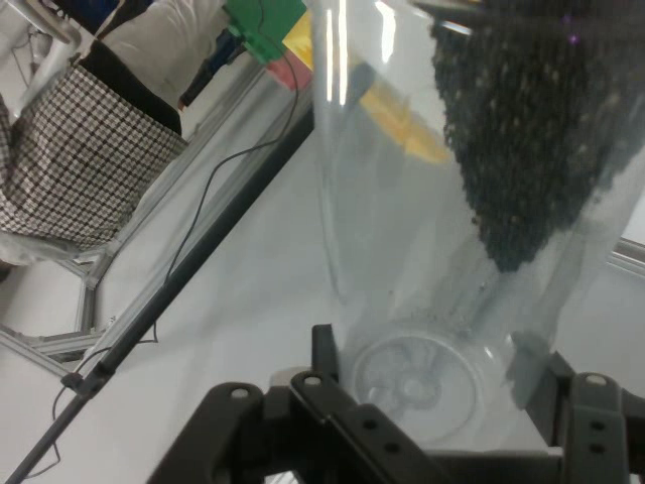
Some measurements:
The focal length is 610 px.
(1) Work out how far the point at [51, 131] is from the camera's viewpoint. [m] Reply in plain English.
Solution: The point at [51, 131] sits 1.214 meters from the camera.
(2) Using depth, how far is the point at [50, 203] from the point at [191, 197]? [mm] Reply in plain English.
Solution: In the real scene, the point at [50, 203] and the point at [191, 197] are separated by 810 millimeters, point to point.
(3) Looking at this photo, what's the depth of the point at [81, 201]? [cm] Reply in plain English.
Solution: Seen from the camera, the point at [81, 201] lies at a depth of 128.8 centimeters.
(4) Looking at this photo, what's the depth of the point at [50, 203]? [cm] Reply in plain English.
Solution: Measured from the camera, the point at [50, 203] is 126.6 centimeters away.
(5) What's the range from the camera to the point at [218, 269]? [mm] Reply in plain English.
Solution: The depth of the point at [218, 269] is 1545 millimeters.
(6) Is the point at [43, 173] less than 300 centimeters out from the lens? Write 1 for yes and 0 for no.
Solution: 1
